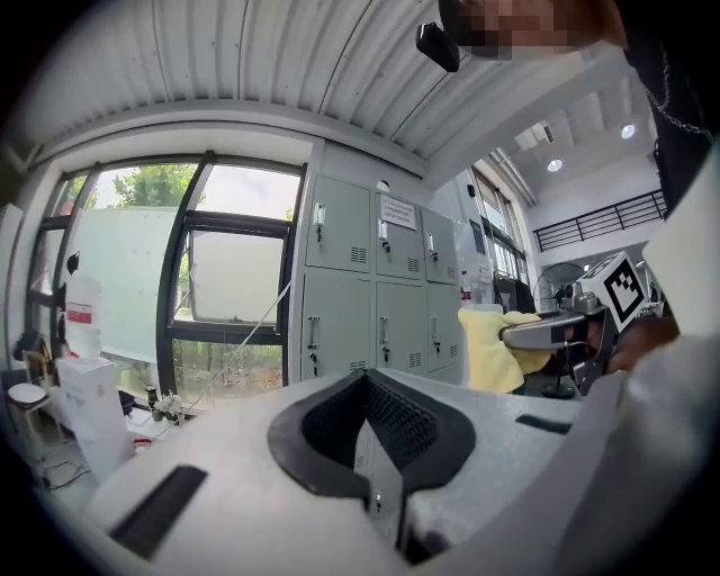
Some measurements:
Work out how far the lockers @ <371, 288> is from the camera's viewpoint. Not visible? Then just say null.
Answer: 69 centimeters
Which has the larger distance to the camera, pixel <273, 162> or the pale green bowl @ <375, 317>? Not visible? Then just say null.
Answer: null
